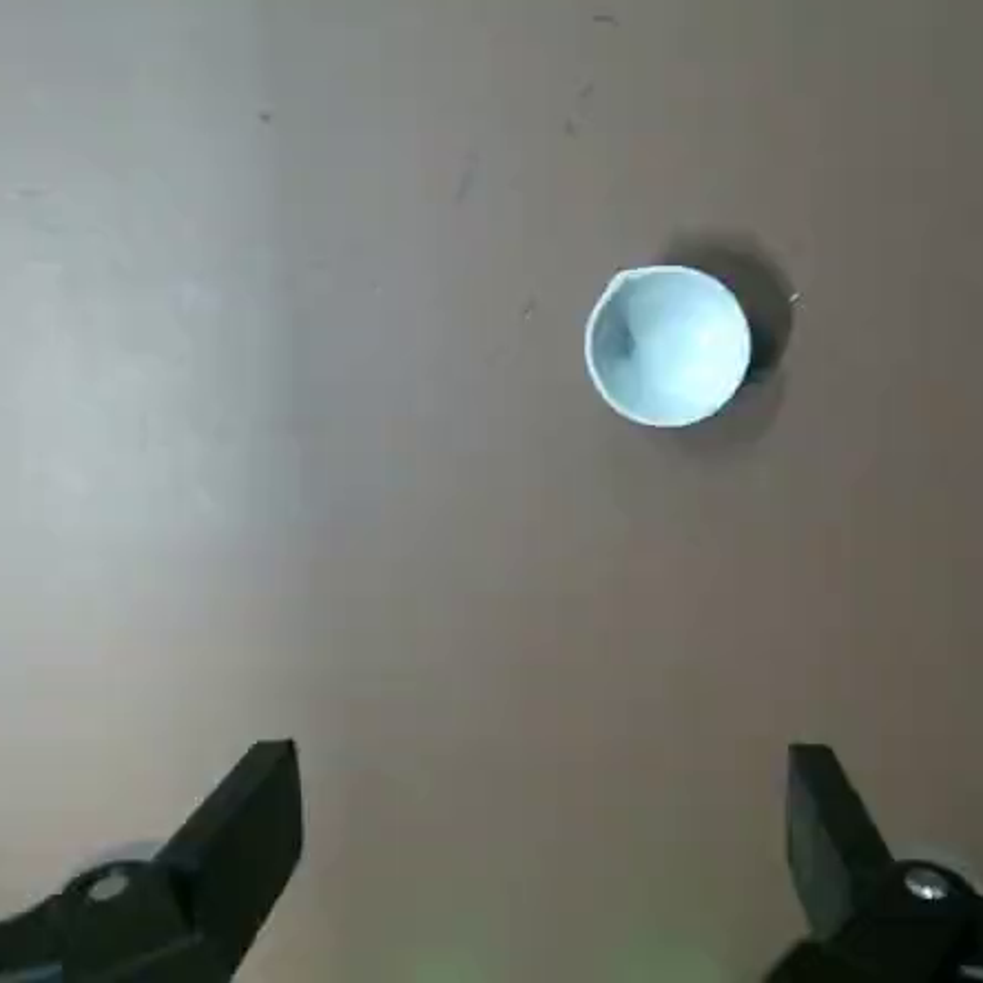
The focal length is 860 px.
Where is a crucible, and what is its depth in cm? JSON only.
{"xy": [669, 346], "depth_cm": 36.0}
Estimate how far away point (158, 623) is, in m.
0.442
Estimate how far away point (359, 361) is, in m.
0.382
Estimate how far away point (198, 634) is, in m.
0.442
